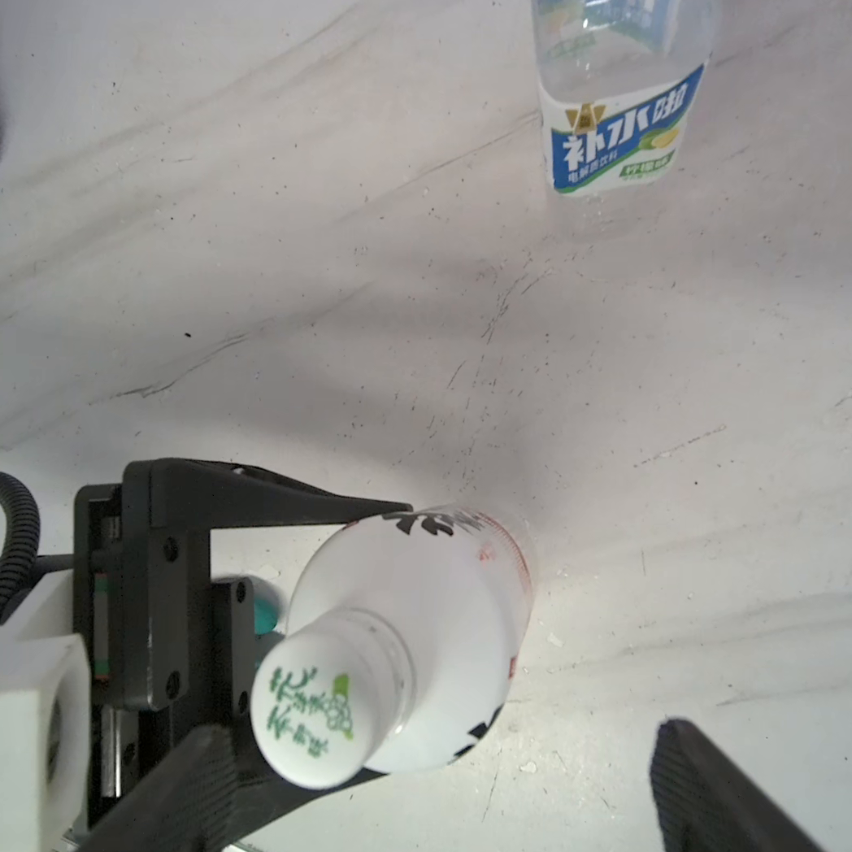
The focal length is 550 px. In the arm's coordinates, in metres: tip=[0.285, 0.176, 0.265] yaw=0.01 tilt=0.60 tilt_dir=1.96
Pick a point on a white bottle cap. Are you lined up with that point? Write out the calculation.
White bottle cap: pixel (334, 679)
Spot straight below the gripper: (494, 654)
Offset right in the image ≈ -0.027 m
Offset up in the image ≈ 0.005 m, after correcting for the viewing angle (in raw pixels, the point is below the landing spot)
Image right, in the arm's axes = (cos(yaw), sin(yaw)) = (cos(0.01), sin(0.01)) = (1.000, 0.010)
Image up, in the arm's axes = (-sin(yaw), cos(yaw)) = (-0.010, 1.000)
Move = offset right * image right + offset up * image up = -0.027 * (1.000, 0.010) + 0.005 * (-0.010, 1.000) = (-0.027, 0.005) m
Target = tip + move = (0.285, 0.176) + (-0.027, 0.005) = (0.258, 0.181) m
Length of the move = sqrt((-0.027)^2 + 0.005^2) = 0.027 m
Lined up (within 0.02 m)? 0.027 >= 0.02, so no
